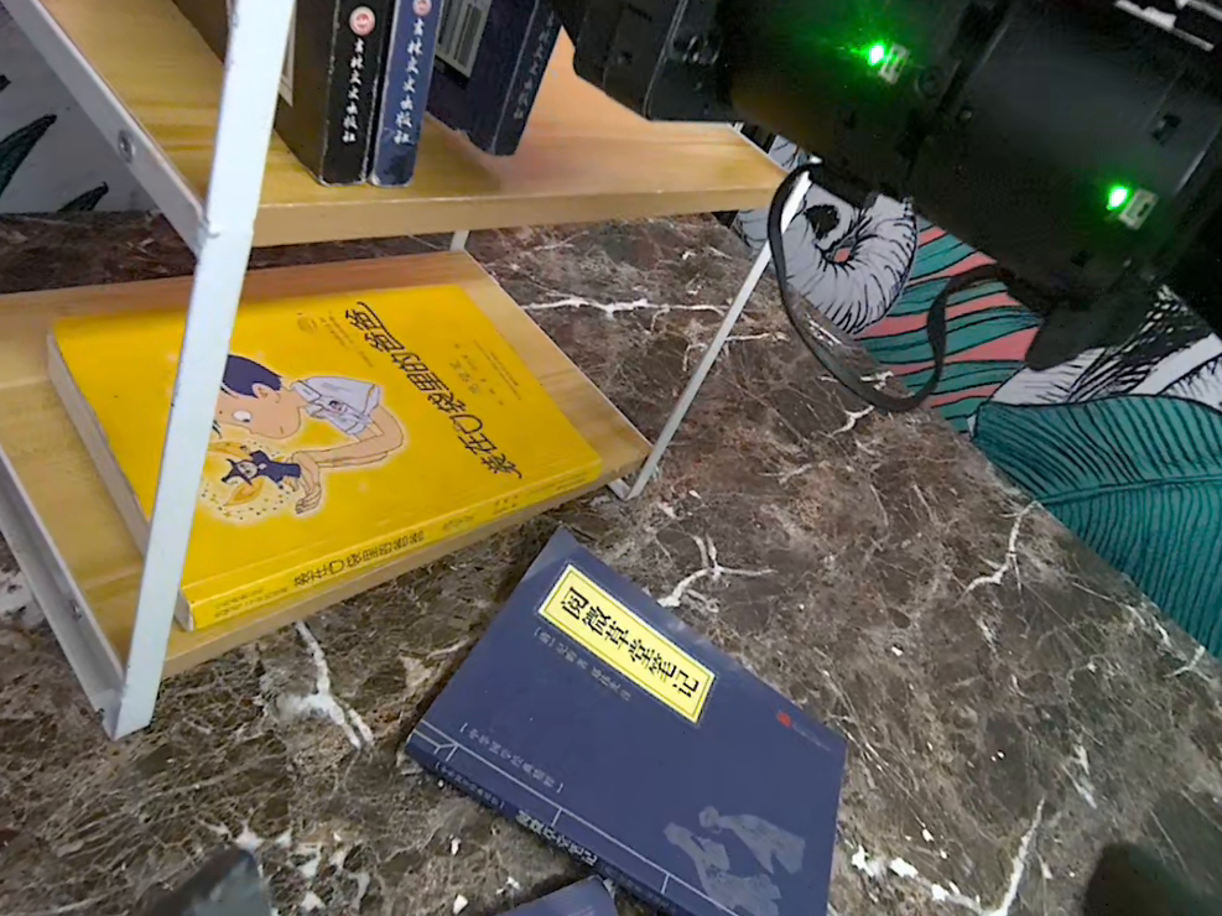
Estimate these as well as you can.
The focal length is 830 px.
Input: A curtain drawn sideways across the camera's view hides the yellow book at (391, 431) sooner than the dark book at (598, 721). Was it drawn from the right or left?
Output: Left.
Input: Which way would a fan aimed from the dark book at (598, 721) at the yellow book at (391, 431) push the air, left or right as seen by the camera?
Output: Left.
